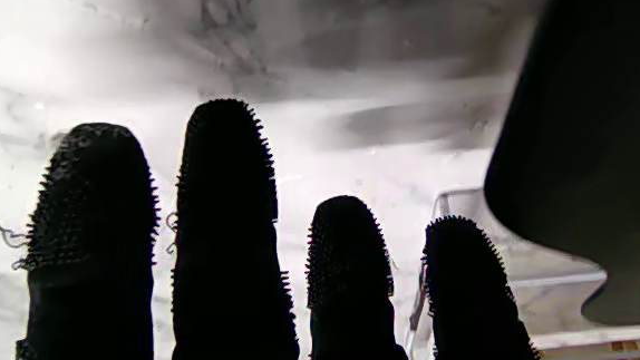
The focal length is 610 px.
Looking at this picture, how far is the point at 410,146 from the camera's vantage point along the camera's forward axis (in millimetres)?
182

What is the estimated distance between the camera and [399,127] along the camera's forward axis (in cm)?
17.2

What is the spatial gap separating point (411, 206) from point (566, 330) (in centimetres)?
28.8

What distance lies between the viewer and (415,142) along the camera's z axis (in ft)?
0.588

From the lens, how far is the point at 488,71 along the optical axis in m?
0.148

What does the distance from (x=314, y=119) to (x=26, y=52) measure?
0.228ft

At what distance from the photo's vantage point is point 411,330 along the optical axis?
39.6 cm

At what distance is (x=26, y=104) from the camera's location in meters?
0.155

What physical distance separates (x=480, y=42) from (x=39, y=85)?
0.336ft

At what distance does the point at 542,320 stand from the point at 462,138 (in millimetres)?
281

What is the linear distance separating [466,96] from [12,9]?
4.15 inches

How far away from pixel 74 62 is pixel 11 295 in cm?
18.7

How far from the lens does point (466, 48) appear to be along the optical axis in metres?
0.139

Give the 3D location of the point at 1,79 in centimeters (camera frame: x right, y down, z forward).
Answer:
(-7.1, -2.3, 14.5)

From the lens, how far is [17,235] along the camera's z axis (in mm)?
229

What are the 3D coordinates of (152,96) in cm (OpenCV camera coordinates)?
(-4.0, -2.1, 15.3)

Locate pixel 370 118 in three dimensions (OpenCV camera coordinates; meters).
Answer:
(0.014, -0.017, 0.166)

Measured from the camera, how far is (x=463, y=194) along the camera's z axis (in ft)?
0.706
